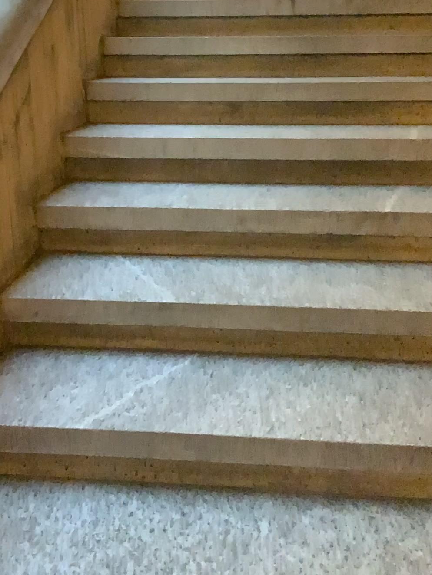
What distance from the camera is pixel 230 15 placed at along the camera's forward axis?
9.73ft

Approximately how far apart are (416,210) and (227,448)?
0.93m

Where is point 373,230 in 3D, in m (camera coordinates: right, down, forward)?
(0.44, -0.16, 1.94)

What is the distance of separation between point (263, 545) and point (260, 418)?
9.5 inches

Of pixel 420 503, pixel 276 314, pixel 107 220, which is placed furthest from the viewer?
pixel 107 220

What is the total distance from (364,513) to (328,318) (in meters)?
0.44

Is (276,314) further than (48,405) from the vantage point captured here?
Yes

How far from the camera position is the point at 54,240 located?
202cm

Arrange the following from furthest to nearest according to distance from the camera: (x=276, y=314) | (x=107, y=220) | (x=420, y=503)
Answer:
(x=107, y=220) → (x=276, y=314) → (x=420, y=503)

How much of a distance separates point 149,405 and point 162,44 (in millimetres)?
1802

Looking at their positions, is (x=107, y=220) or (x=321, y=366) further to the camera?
(x=107, y=220)

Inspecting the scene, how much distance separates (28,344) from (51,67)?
89 centimetres

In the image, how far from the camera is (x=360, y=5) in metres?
2.93

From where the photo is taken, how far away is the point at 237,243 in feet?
6.50

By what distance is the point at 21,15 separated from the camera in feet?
6.48

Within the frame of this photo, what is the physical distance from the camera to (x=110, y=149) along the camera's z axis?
7.15ft

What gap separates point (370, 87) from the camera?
2.50 m

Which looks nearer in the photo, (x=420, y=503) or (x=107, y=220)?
(x=420, y=503)

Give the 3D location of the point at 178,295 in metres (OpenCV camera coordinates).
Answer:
(-0.09, 0.02, 1.70)

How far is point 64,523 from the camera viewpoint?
1.38 meters

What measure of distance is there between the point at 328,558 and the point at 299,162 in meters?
1.24

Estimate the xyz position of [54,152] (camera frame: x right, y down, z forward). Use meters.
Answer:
(-0.51, -0.43, 2.16)

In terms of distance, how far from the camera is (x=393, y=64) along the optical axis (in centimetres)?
263
